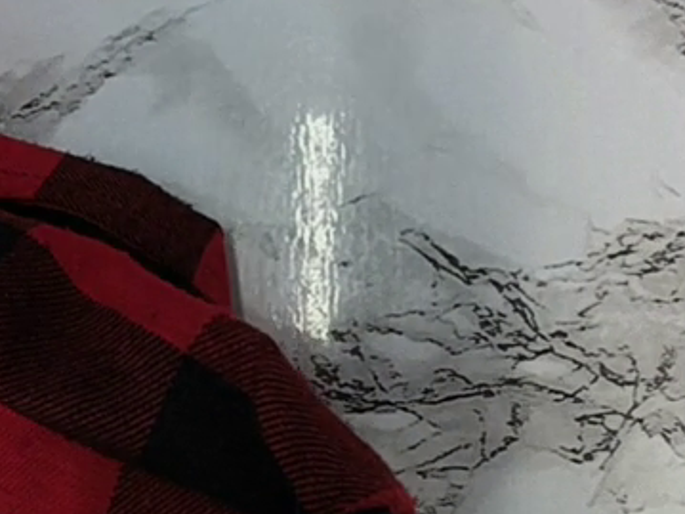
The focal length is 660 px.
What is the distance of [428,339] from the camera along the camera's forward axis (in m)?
0.159

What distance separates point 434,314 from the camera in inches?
6.29

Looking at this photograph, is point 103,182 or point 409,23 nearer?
point 103,182

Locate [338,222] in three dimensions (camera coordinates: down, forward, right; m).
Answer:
(-0.009, 0.163, -0.001)

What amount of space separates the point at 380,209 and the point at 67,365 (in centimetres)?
8.7

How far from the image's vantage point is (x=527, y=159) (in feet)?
0.537

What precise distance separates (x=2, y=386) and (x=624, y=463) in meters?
0.143

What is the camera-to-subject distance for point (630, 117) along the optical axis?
0.164m

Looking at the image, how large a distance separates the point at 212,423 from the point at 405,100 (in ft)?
0.331

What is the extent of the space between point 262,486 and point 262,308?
0.220 ft

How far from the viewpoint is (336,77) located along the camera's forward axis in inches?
6.61

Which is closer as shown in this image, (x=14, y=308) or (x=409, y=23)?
(x=14, y=308)

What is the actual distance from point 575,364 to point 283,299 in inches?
2.94

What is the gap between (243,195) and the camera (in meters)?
0.165

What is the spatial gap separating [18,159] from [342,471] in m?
0.107

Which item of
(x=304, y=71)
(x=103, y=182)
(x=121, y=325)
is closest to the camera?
(x=121, y=325)

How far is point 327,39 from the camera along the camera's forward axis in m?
0.169

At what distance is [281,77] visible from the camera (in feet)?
0.552

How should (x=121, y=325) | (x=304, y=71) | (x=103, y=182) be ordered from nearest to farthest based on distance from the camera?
(x=121, y=325) < (x=103, y=182) < (x=304, y=71)

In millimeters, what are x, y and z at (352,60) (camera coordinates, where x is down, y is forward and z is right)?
(-52, 168, 3)

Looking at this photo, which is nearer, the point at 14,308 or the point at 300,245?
the point at 14,308

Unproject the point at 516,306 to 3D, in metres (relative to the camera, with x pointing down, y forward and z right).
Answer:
(0.013, 0.159, 0.043)

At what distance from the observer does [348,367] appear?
0.521ft
